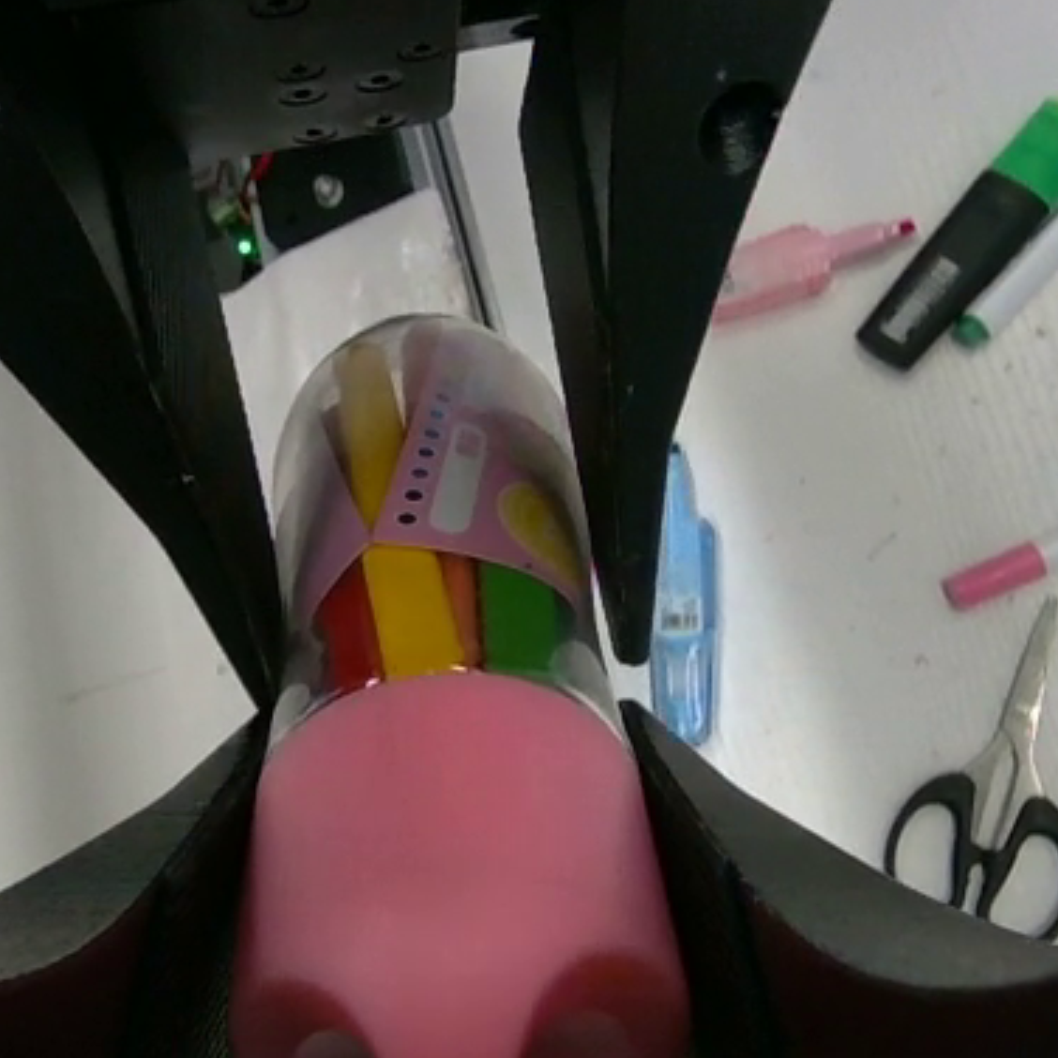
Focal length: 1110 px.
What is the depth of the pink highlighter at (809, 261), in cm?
42.4
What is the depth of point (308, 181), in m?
0.492
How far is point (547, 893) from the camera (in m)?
0.094
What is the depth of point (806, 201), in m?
0.423
